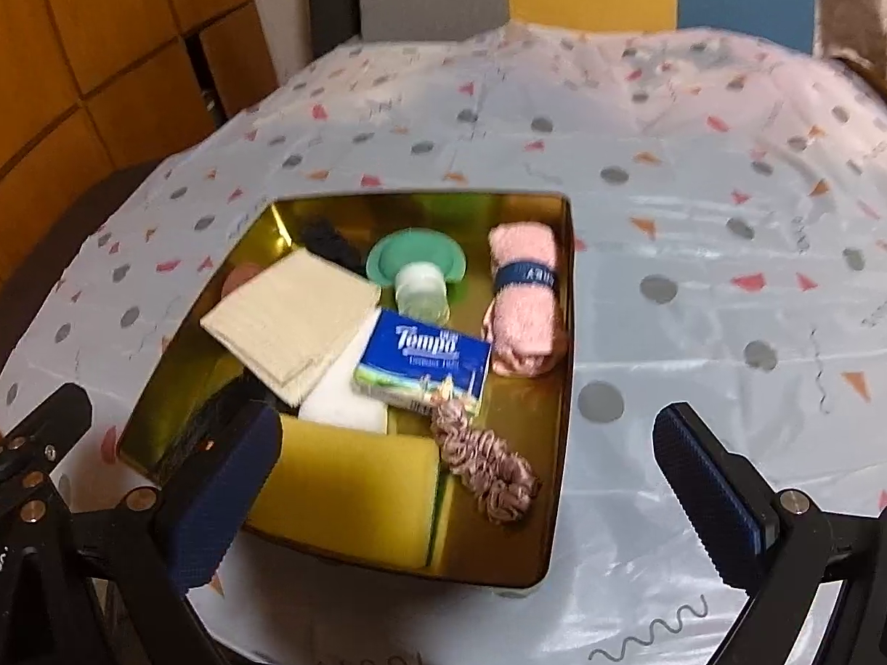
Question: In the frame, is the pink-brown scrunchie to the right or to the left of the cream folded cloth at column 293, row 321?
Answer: Right.

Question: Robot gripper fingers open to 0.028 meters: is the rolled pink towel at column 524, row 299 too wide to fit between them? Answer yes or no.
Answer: Yes.

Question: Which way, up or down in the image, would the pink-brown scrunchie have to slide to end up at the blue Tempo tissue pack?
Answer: Up.

